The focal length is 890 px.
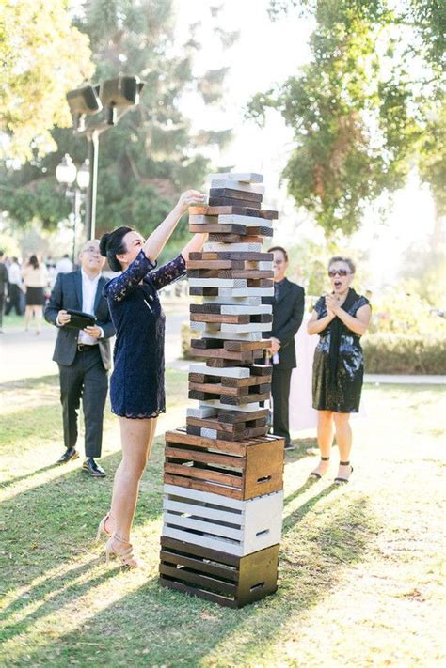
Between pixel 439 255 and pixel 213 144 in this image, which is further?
pixel 439 255

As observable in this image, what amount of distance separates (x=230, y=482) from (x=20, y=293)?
82.0 ft

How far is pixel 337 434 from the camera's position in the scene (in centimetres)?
777

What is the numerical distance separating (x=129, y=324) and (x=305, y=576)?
184cm

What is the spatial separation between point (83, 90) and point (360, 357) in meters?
5.99

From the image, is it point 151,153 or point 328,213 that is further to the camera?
point 151,153

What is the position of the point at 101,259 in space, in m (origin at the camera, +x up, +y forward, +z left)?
(0.64, 7.66, 1.05)

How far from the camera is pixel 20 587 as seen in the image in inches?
196

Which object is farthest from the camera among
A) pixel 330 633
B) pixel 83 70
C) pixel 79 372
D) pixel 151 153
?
pixel 151 153

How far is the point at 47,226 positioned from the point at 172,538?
39.4m

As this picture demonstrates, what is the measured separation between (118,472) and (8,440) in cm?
430

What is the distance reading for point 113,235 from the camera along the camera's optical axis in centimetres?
521

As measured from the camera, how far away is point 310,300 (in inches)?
651

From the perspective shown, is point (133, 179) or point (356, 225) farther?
point (133, 179)

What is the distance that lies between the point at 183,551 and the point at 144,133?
1434 inches

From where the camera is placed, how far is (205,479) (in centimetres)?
483

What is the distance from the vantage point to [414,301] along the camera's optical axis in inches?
771

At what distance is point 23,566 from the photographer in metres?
5.37

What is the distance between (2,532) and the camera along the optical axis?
601cm

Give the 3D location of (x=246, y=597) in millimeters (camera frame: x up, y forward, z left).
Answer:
(-1412, 4754, -129)

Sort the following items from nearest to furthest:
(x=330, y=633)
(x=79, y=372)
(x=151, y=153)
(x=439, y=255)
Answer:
(x=330, y=633), (x=79, y=372), (x=151, y=153), (x=439, y=255)

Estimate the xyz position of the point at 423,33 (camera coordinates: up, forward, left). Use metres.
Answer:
(2.95, 8.69, -1.97)

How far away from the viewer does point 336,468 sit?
8352 millimetres
